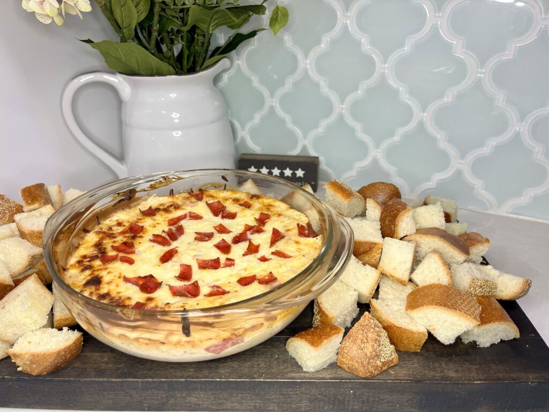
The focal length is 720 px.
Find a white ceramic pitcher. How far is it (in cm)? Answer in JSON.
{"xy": [162, 122], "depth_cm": 73.0}
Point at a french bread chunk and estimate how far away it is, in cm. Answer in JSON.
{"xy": [397, 316], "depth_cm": 56.6}
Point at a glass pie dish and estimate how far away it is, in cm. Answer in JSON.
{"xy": [203, 321], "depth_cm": 50.4}
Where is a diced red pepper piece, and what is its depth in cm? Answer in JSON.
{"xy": [144, 282], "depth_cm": 56.2}
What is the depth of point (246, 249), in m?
0.613
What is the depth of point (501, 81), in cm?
71.3
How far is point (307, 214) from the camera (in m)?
0.664
